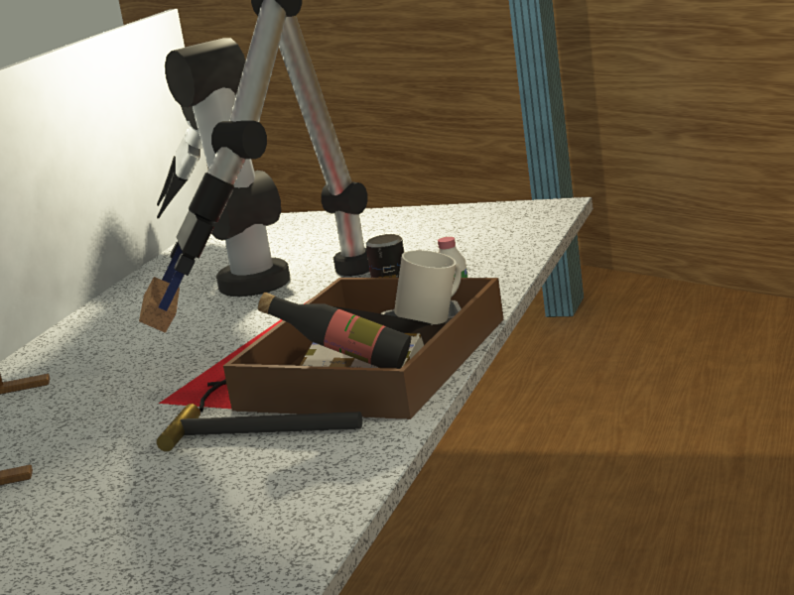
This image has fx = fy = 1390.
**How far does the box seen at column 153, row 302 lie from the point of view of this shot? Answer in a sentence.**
Its depth is about 2.23 m.

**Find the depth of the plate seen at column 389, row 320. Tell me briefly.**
Around 2.11 m.

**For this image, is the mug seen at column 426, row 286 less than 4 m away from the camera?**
yes

